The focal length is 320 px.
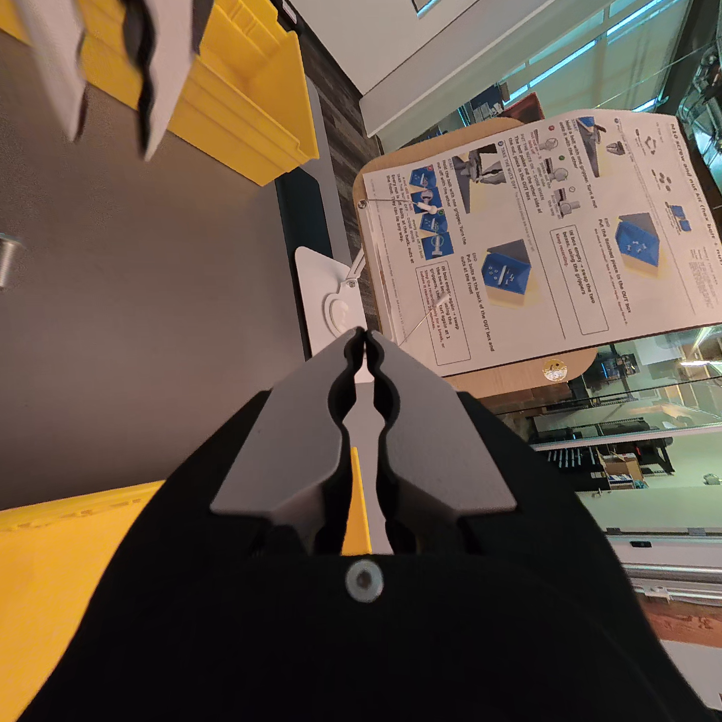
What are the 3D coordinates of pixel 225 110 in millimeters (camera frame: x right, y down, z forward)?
(-145, -271, 346)

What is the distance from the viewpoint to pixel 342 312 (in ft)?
1.787

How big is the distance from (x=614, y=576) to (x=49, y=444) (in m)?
0.312

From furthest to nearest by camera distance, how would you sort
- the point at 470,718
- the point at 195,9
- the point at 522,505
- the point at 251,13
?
the point at 251,13
the point at 195,9
the point at 522,505
the point at 470,718

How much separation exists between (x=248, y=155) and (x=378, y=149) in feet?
11.162

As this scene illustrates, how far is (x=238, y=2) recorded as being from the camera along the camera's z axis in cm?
41.1

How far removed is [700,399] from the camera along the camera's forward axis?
158.13 inches

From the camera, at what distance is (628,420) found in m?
4.581

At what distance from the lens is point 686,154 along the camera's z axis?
0.403 metres

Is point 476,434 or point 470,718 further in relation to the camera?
point 476,434

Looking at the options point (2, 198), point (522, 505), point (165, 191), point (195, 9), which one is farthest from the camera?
point (165, 191)

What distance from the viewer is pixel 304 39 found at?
244.2 cm

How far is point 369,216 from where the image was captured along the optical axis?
1.327 feet

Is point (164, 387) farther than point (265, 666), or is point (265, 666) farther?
point (164, 387)

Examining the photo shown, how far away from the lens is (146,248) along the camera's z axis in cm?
31.6

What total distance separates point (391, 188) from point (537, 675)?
45.8cm

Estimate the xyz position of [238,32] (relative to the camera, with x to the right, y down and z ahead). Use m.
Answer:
(-0.167, -0.450, 0.438)

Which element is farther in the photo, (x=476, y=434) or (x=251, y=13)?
(x=251, y=13)

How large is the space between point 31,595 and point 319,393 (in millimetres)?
257

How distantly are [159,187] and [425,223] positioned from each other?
0.986 ft

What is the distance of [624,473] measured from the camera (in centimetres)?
435.2

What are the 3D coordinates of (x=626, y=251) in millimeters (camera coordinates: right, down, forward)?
(298, -124, 350)

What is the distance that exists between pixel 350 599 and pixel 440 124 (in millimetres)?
4231
